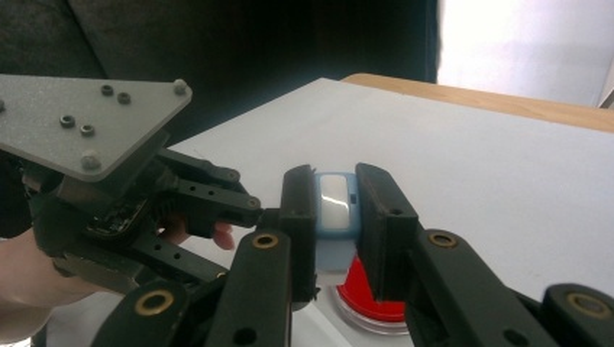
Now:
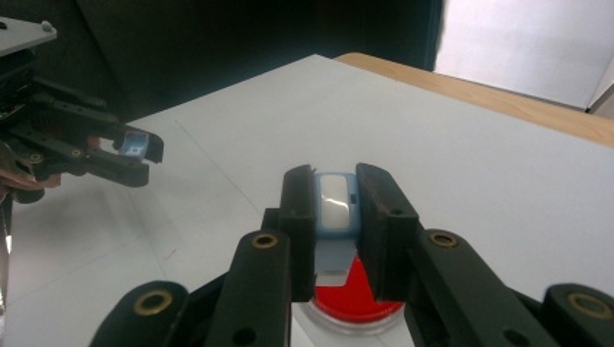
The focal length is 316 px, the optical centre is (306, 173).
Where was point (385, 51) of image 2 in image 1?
[387, 70]
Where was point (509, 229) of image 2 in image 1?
[534, 223]
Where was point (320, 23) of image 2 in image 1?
[322, 50]
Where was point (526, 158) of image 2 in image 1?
[542, 155]
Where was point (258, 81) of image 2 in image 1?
[270, 106]
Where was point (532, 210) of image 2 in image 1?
[555, 203]
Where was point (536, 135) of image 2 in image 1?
[549, 132]
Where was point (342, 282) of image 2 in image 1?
on the gripper
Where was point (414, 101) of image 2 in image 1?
[424, 112]
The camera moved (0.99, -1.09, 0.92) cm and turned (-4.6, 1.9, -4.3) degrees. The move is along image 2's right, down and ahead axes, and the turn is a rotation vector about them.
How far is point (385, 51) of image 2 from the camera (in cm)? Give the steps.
Match in image 1: (387, 70)
Lens distortion: small
Without the rotation = (387, 70) rotated by (4.6, -1.9, 4.3) degrees = (387, 48)
Parallax in y = 48 - 51 = -3 px, too small to triangulate
Estimated depth ≈ 142.2 cm
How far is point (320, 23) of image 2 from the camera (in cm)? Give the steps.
Match in image 1: (322, 50)
Lens distortion: small
Without the rotation = (322, 50) rotated by (4.6, -1.9, 4.3) degrees = (322, 21)
Parallax in x = 322 - 320 = 2 px, too small to triangulate
Estimated depth ≈ 132.9 cm
